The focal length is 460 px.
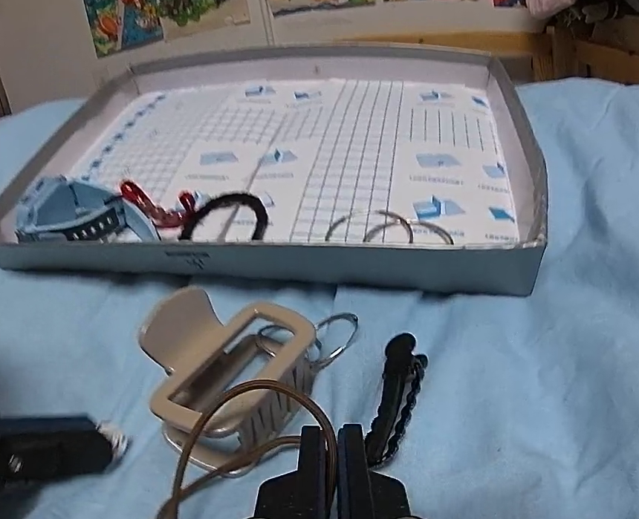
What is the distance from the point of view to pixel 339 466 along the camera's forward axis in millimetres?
99

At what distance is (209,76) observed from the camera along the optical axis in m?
0.41

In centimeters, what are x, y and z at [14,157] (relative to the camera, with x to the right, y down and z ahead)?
(-27.8, -10.4, 34.6)

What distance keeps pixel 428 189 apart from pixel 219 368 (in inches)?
6.38

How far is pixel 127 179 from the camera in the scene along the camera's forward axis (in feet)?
1.01

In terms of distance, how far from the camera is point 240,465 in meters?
0.14

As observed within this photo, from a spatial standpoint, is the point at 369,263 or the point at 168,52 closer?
the point at 369,263

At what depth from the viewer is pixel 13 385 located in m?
0.18

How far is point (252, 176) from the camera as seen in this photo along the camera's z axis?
28.7 cm

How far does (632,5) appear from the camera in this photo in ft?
1.66

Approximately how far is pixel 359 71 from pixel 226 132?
13.4 centimetres

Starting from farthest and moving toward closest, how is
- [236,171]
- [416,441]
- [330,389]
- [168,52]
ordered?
[168,52] → [236,171] → [330,389] → [416,441]

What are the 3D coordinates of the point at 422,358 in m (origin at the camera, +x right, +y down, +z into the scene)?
(0.037, 0.035, 0.156)

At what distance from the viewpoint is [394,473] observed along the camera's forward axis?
11.7 cm

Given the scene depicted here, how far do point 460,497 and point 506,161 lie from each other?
0.23 meters

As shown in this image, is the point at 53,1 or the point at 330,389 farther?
the point at 53,1

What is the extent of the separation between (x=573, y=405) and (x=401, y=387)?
5.7 cm

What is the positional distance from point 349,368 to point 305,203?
0.12 meters

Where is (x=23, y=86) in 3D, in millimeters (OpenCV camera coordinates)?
(-1016, -640, 1264)

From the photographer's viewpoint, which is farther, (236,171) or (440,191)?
(236,171)

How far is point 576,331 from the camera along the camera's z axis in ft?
0.47

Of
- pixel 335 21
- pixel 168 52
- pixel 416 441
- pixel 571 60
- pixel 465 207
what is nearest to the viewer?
pixel 416 441

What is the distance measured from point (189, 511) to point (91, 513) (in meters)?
0.03
